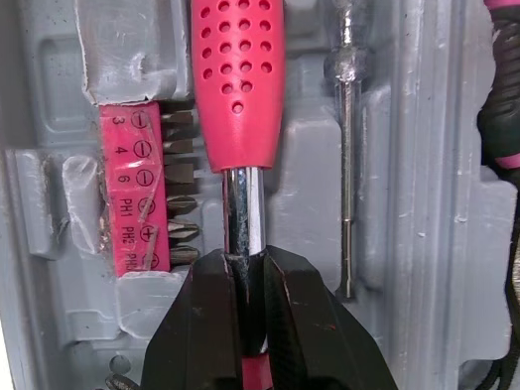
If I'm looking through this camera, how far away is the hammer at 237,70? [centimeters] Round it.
9 cm
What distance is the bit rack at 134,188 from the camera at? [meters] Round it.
0.10 m
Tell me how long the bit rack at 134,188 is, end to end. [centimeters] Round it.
4 cm
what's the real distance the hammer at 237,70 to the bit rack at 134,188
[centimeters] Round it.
4 cm
